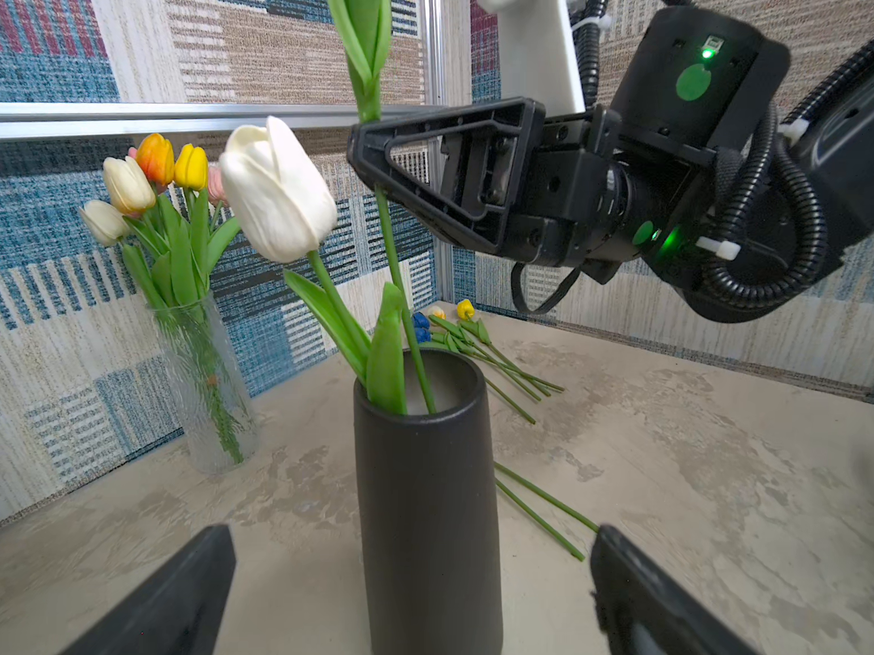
### Find the depth of the yellow-headed tulip at x=192, y=171. Answer in m. Round it. Just the number.
0.41

### Find the depth of the black vase at x=427, y=494. Answer in m. Round it. Just the number.
0.19

### Find the depth of the white tulip at x=279, y=199. Answer in m. Round it. Just the number.
0.13

### Side of the yellow-headed tulip at x=192, y=171 with respect to the end effector: left or right?
left

